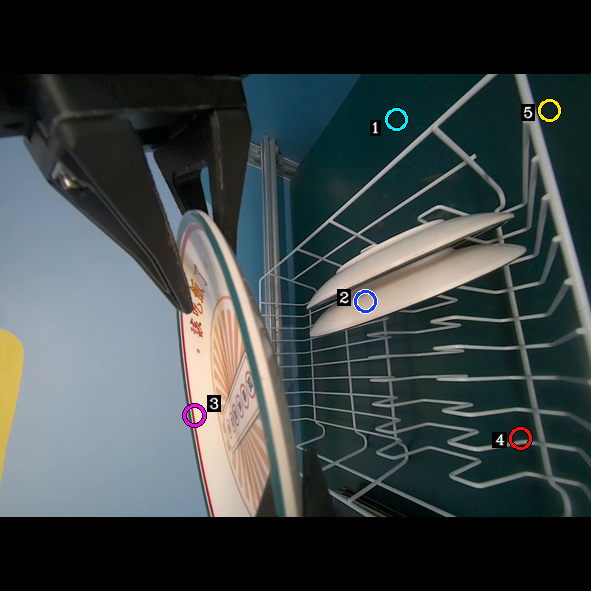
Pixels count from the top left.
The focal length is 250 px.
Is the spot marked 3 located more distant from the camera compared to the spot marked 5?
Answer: No
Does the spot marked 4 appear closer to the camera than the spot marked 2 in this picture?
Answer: No
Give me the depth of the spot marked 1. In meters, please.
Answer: 0.408 m
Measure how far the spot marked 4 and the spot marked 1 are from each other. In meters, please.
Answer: 0.427 m
